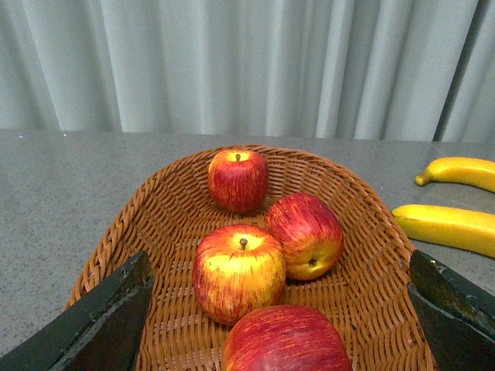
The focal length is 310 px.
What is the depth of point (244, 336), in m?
0.163
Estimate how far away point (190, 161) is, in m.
0.370
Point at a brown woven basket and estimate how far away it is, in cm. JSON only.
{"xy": [171, 212], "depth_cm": 33.2}
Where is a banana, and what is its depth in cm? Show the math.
Pixel: (466, 229)
Opposite edges: (441, 243), (448, 207)
Size in pixels = √((448 - 441)² + (243 - 207)²) = 37 px
True size ≈ 4.1 cm
Distance from the camera = focal length × true size / size in pixels = 310 × 4.1 / 37 = 34.4 cm
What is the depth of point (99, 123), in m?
0.663
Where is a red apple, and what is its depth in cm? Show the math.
Pixel: (284, 338)
Opposite edges: (227, 338), (340, 338)
Size in pixels = 340 - 227 = 113 px
True size ≈ 6.1 cm
Distance from the camera = focal length × true size / size in pixels = 310 × 6.1 / 113 = 16.7 cm
